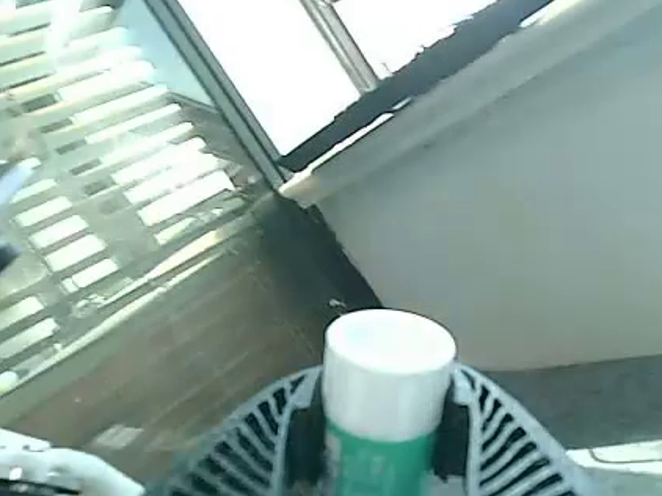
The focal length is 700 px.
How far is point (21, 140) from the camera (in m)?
0.67
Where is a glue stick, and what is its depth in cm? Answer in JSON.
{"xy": [386, 377], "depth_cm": 10.9}
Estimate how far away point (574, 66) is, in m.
0.48
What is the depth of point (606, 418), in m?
0.55
